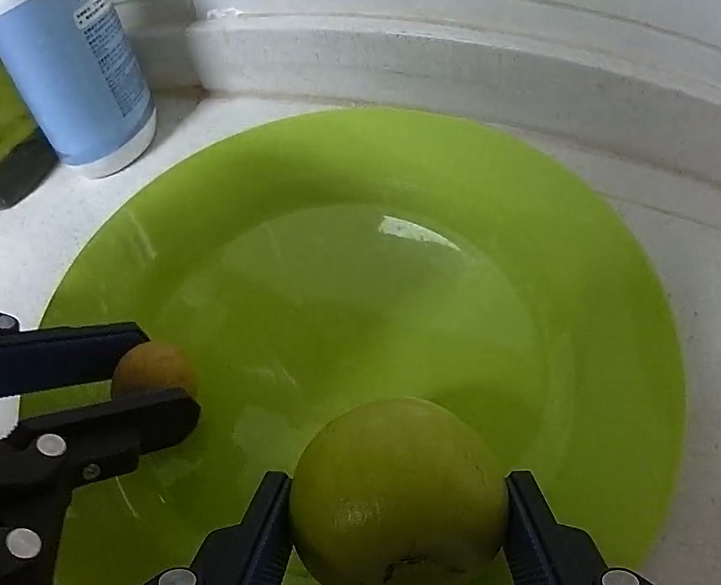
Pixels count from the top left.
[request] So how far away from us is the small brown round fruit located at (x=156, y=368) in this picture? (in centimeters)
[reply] 14.3 cm
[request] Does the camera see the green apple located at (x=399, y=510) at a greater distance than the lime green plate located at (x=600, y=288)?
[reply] nope
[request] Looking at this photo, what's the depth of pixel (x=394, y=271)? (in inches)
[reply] 7.2 in
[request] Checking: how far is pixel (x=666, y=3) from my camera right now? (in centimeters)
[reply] 15.9 cm
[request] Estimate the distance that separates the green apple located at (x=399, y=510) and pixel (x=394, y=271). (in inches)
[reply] 4.0 in
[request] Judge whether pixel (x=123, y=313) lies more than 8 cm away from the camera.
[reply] yep
